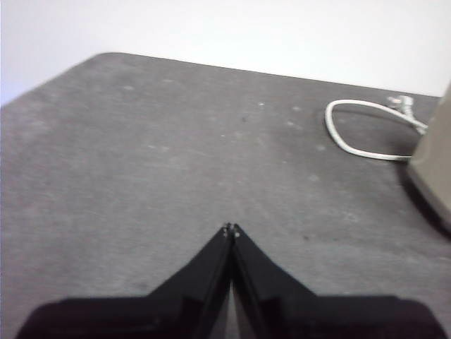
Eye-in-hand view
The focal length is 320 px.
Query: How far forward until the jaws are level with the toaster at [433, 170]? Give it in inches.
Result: Something like 8.3 inches.
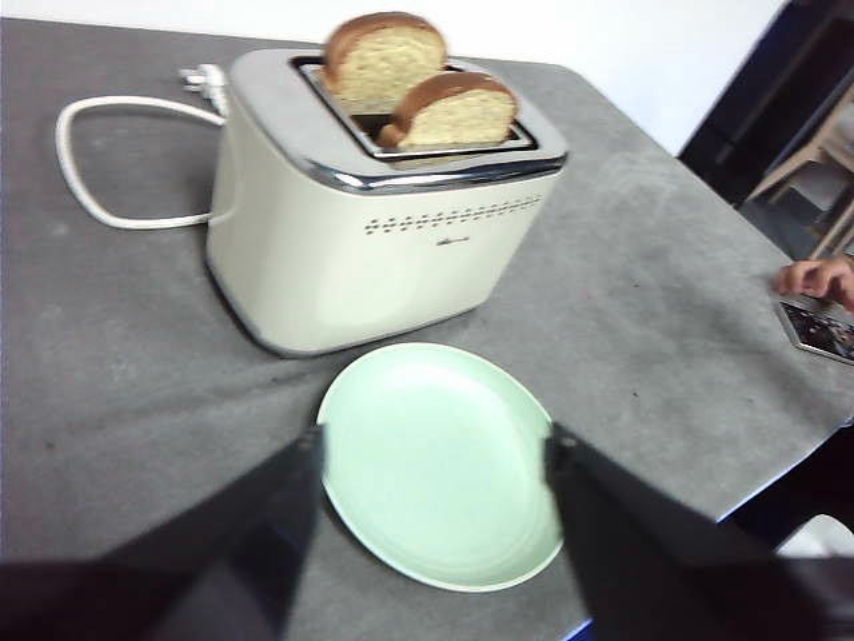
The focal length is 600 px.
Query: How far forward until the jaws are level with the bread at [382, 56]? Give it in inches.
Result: Something like 13.8 inches.
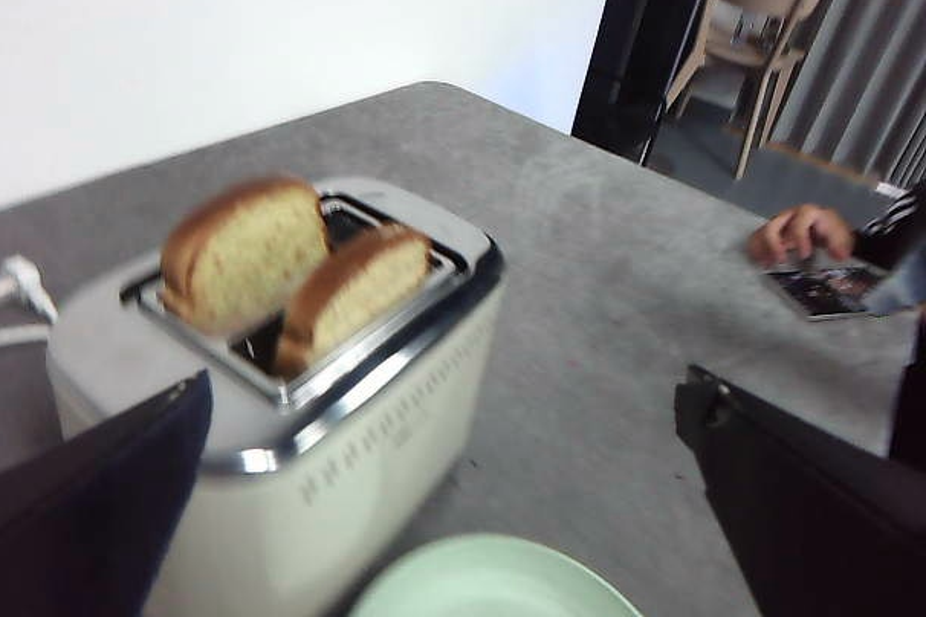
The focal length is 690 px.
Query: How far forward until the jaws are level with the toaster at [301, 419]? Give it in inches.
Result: Something like 6.0 inches.
